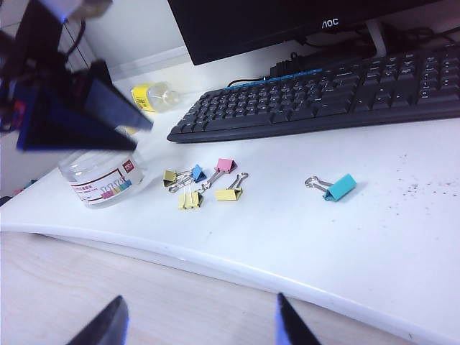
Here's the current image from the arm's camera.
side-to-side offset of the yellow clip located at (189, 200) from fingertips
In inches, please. Left 1.8 in.
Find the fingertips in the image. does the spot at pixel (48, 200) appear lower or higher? Higher.
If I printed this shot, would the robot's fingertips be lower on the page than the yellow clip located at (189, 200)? Yes.
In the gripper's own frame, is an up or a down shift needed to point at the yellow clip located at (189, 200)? Down.
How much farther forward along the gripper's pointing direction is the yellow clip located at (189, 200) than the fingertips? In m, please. 0.227 m.
